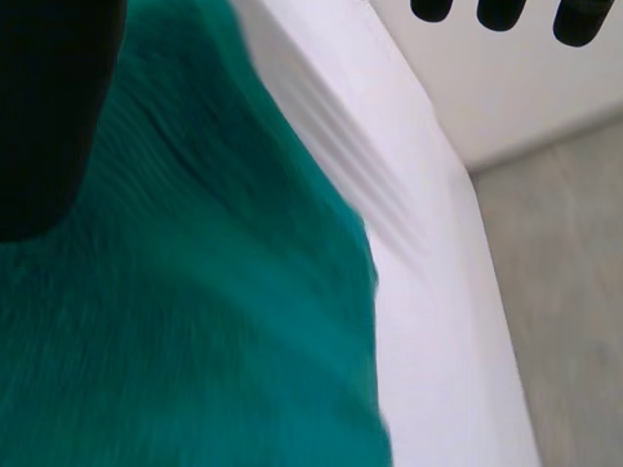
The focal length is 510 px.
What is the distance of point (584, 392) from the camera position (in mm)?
582

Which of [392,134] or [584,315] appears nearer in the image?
[392,134]

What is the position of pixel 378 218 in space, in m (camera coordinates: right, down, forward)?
(0.051, -0.011, 0.380)

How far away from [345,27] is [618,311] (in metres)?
0.470

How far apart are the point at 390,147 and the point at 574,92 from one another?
0.412 meters

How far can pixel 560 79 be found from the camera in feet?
2.269

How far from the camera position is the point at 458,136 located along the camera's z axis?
2.553 feet

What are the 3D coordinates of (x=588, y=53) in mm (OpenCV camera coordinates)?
(380, -246, 658)

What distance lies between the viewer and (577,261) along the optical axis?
0.669 meters

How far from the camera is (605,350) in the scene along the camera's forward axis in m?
0.592

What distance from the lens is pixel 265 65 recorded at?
0.305 metres

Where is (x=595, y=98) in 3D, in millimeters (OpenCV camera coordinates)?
(419, -199, 713)

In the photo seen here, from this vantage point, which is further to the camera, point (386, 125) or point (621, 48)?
point (621, 48)

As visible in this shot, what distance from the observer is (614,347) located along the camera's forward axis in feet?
1.925

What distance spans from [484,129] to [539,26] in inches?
6.94

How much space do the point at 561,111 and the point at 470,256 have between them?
30.0 centimetres

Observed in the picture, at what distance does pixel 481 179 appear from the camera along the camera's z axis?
0.837 metres

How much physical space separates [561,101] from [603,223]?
19.1 cm

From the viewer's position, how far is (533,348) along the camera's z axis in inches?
25.33

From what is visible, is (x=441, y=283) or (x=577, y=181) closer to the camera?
(x=441, y=283)

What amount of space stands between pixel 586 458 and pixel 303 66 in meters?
0.511
